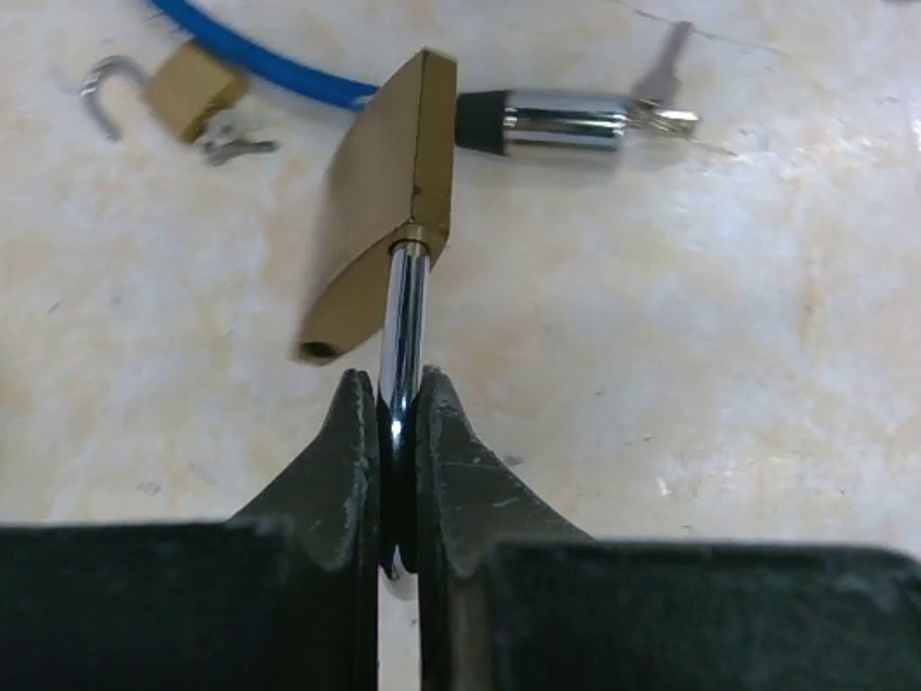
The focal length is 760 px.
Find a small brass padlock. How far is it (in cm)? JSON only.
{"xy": [389, 174], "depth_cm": 15.3}
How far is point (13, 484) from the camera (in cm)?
31.7
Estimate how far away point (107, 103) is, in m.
0.336
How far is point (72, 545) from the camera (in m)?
0.036
